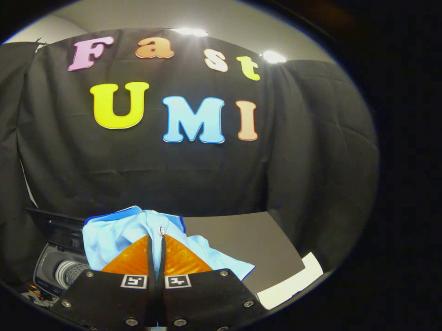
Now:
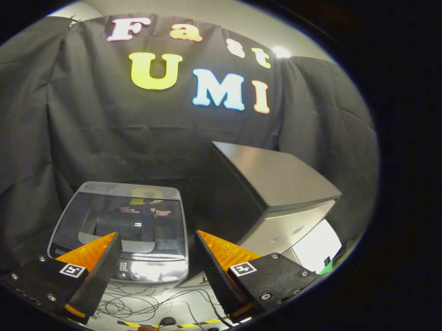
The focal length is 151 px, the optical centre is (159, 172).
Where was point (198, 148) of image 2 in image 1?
[172, 190]
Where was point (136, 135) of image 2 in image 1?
[106, 180]
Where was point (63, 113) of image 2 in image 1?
[35, 160]
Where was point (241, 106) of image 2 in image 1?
[220, 139]
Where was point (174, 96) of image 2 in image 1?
[142, 134]
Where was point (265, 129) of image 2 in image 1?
[251, 160]
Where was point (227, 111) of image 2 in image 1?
[204, 146]
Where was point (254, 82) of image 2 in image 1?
[238, 103]
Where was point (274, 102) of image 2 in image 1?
[264, 123]
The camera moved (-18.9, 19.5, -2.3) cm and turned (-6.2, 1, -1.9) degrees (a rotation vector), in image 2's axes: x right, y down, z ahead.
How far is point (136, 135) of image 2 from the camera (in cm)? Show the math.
In image 1: (106, 180)
Lens distortion: too large to triangulate
Depth by eye ≈ 84.4 cm
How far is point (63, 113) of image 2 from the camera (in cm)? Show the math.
In image 1: (35, 160)
Lens distortion: too large to triangulate
Depth by eye ≈ 63.1 cm
